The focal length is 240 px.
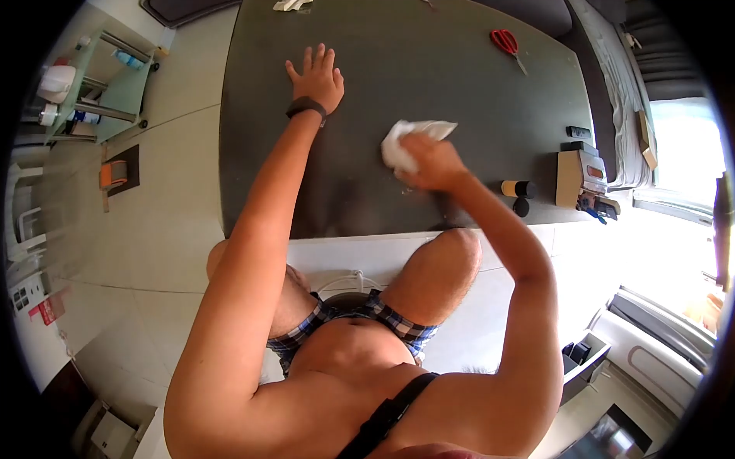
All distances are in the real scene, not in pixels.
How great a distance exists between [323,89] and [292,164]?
19.2 cm

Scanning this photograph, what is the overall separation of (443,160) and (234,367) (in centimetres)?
43.8

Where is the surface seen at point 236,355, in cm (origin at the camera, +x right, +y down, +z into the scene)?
(-12.6, 12.1, 18.1)

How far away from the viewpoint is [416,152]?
418mm

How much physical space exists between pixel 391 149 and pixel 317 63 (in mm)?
242

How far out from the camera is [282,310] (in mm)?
458

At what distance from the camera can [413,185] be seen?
45.8 cm

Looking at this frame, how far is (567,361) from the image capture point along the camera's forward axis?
0.970 meters

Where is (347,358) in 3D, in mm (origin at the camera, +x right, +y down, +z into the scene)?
(-39, 247, 408)

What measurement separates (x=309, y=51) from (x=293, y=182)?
1.049ft

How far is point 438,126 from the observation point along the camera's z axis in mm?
461

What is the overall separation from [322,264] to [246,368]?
738 mm

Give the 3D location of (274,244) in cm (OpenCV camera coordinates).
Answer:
(-11.2, 1.8, 27.3)

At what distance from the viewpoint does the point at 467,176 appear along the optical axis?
0.404 metres

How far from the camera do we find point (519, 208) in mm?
520

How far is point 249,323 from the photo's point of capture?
0.209 meters

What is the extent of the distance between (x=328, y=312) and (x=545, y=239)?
116.5 centimetres

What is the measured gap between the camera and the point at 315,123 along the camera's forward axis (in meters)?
0.380
